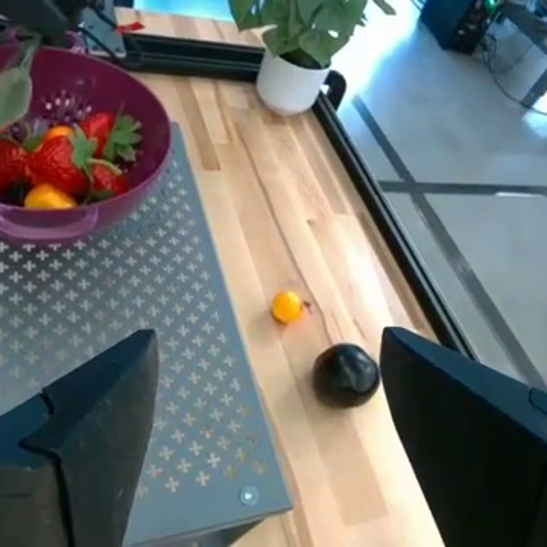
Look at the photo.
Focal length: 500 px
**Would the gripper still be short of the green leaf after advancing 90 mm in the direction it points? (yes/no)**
yes

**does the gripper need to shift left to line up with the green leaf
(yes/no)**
yes

